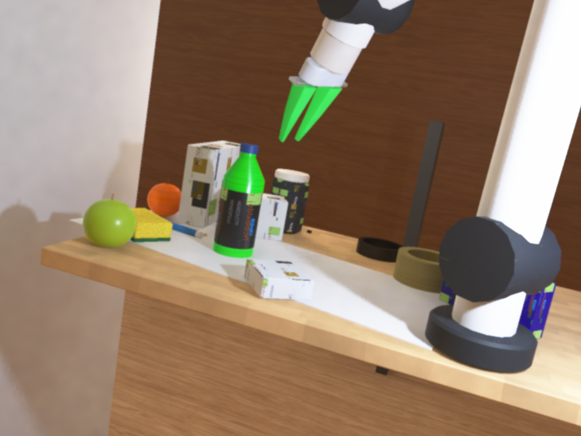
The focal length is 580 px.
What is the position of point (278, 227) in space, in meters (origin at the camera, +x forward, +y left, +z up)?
(1.118, 0.024, -0.018)

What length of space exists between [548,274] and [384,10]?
0.44 m

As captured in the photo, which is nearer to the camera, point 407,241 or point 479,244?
point 479,244

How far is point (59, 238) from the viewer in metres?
1.20

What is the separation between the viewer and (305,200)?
1.20m

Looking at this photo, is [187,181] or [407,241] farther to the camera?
[407,241]

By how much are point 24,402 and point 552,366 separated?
1029mm

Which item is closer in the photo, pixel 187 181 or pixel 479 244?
pixel 479 244

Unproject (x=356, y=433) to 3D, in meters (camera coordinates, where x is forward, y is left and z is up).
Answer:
(1.846, -0.210, -0.681)

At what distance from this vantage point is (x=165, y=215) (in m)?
1.15

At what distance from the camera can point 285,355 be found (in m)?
2.31

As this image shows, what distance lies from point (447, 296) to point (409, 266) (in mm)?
85

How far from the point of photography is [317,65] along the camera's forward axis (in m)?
0.92

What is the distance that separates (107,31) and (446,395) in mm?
1759

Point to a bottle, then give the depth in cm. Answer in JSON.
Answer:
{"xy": [239, 205], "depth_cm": 94.3}

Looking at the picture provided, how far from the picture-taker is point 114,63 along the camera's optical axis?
49.06 inches

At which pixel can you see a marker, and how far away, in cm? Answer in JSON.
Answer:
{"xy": [187, 231], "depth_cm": 104.5}

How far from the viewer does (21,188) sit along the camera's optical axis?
1070 mm

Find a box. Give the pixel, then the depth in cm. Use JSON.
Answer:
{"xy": [278, 279], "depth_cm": 79.3}

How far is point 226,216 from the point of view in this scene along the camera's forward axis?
951 mm
